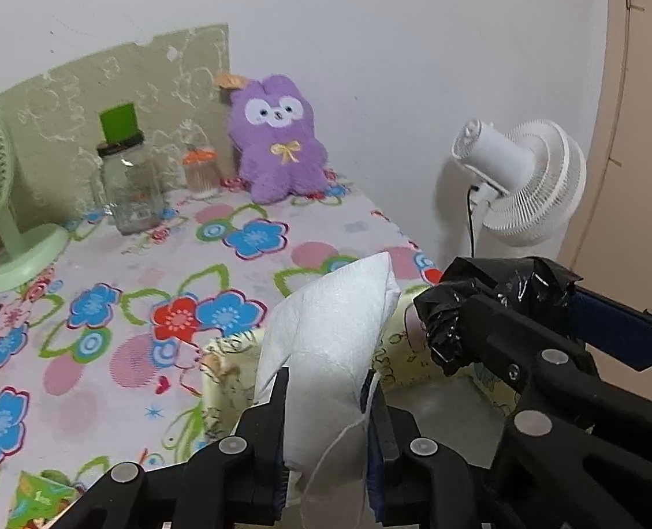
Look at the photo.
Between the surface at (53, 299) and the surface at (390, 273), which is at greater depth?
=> the surface at (53, 299)
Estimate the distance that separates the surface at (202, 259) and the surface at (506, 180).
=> 56.7 cm
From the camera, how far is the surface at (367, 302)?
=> 11.1 cm
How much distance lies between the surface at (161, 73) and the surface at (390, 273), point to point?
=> 55.8 cm
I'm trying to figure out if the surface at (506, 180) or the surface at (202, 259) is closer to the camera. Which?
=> the surface at (202, 259)
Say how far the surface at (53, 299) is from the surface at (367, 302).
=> 43.9 cm
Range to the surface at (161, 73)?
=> 47.8 cm
